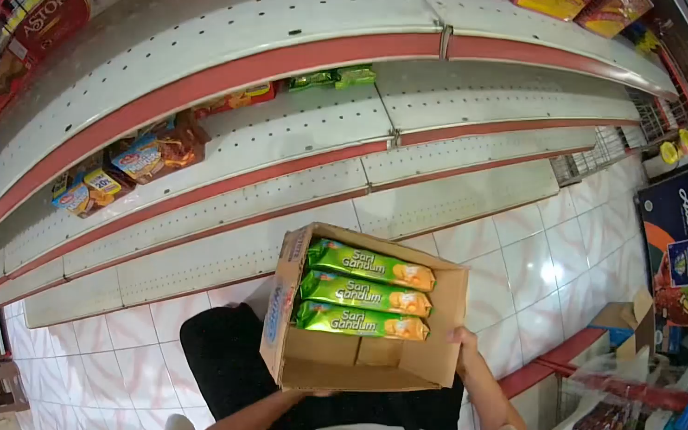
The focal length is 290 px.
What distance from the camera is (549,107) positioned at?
42.0 cm

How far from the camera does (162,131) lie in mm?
285

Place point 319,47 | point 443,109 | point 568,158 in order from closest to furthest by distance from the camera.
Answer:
point 319,47, point 443,109, point 568,158

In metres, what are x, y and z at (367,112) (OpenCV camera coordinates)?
(0.034, -0.146, 0.389)

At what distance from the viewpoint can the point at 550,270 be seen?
1.088 meters

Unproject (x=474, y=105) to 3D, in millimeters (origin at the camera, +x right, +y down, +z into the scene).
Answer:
(211, -180, 405)

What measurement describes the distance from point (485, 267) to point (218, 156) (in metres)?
1.045

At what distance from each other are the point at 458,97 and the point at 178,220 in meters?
0.612

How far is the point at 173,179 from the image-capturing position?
0.347 metres

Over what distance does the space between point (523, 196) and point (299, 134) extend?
0.956 m

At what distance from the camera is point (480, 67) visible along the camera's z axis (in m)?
0.414

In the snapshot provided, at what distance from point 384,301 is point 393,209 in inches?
20.67

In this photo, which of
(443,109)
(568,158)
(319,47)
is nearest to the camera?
(319,47)

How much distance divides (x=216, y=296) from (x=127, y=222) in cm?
66.1

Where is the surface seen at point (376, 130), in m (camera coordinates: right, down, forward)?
(0.045, -0.118, 0.382)

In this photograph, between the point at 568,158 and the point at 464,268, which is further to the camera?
the point at 568,158

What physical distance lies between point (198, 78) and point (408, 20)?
169 mm

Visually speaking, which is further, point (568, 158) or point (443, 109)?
point (568, 158)

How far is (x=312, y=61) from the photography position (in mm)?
192

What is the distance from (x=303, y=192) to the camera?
0.601m

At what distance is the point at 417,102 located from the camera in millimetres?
396

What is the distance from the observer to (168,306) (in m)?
0.919
